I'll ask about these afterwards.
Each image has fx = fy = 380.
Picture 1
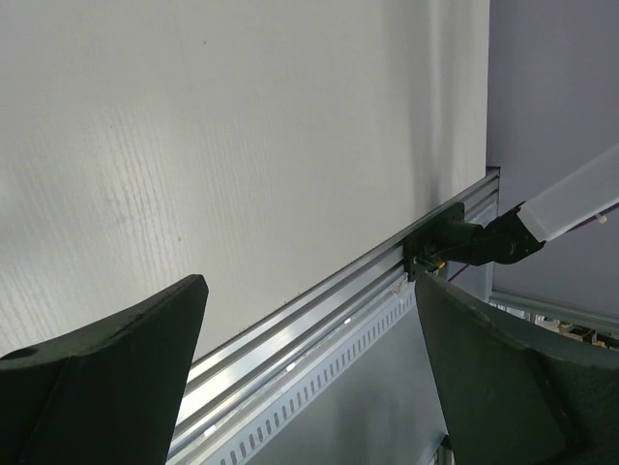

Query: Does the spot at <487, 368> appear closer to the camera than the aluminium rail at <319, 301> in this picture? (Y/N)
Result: Y.
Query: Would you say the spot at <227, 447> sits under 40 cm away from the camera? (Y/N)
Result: Y.
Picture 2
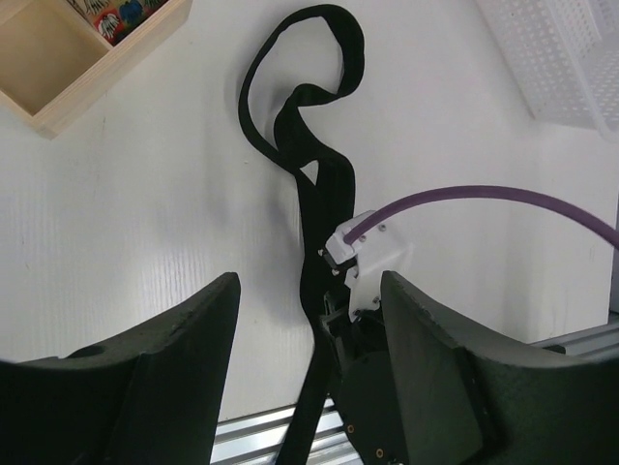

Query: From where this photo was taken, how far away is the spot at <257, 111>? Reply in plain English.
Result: Estimated at 37.7 cm.
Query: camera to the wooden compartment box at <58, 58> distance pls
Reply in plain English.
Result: About 30.1 cm from the camera.
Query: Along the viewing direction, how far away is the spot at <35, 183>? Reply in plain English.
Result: 30.6 cm.
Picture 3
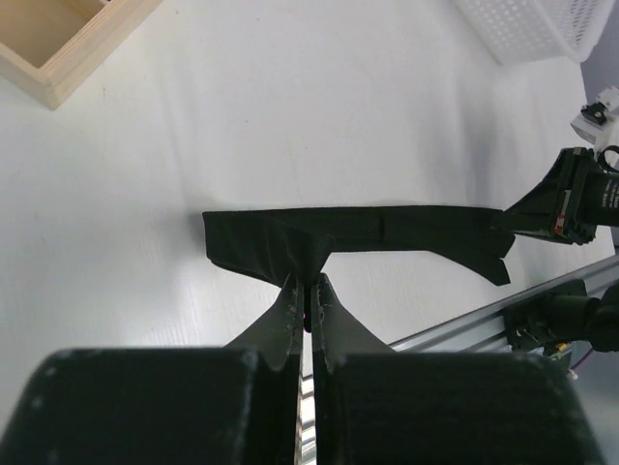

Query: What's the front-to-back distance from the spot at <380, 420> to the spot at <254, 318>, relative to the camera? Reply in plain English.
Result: Around 33.3 cm deeper.
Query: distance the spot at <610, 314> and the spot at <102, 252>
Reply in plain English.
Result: My estimate is 57.0 cm.
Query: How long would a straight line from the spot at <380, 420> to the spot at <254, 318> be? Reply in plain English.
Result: Approximately 34.5 cm.
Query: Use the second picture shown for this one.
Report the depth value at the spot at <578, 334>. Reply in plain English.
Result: The camera is 64.5 cm from the spot at <578, 334>.
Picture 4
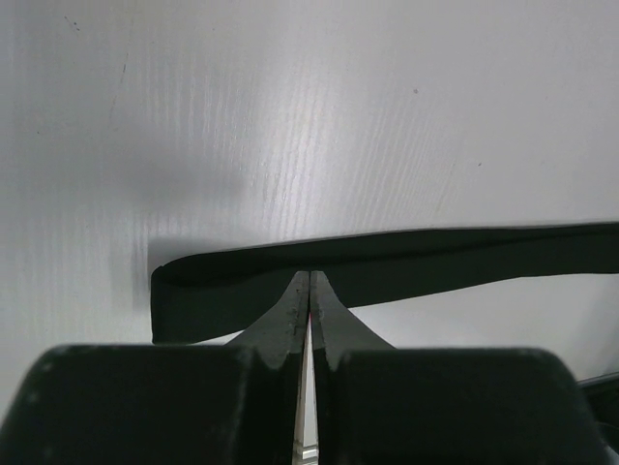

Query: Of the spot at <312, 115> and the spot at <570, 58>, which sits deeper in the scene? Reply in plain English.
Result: The spot at <570, 58>.
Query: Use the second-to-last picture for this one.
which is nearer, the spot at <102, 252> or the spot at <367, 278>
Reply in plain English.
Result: The spot at <102, 252> is nearer.
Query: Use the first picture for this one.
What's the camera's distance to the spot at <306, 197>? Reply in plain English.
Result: It's roughly 37.2 cm from the lens.
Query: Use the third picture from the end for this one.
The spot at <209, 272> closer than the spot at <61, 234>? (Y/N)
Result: N.
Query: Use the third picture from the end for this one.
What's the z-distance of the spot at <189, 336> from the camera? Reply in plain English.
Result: Roughly 9.3 cm from the viewpoint.
